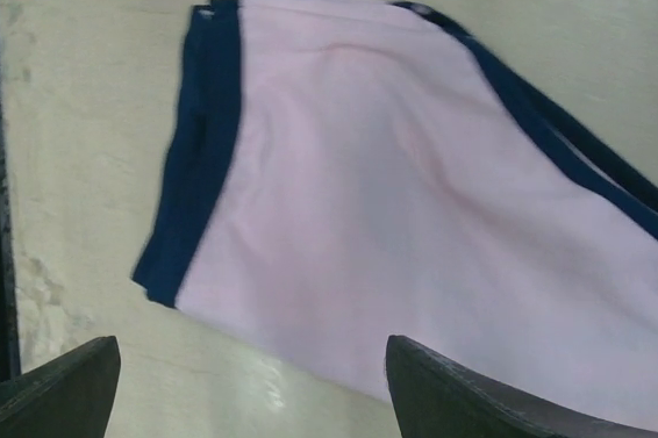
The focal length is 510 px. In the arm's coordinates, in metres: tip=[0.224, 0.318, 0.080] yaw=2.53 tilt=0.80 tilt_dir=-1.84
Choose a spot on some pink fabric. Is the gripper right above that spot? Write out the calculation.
Pink fabric: at (402, 225)
Going straight down, the gripper lands at: (306, 306)
Offset right in the picture ≈ 0.040 m
Offset up in the picture ≈ 0.035 m
Picture right, in the arm's axes = (cos(yaw), sin(yaw)) = (cos(2.53), sin(2.53)) = (-0.819, 0.574)
Picture up, in the arm's axes = (-sin(yaw), cos(yaw)) = (-0.574, -0.819)
Move = offset right × picture right + offset up × picture up = 0.040 × (-0.819, 0.574) + 0.035 × (-0.574, -0.819) = (-0.053, -0.006) m
Target = tip + move = (0.224, 0.318) + (-0.053, -0.006) = (0.171, 0.312) m
Distance to move = √((-0.053)² + (-0.006)²) = 0.053 m
Lined up (within 0.02 m)? 0.053 ≥ 0.02, so no
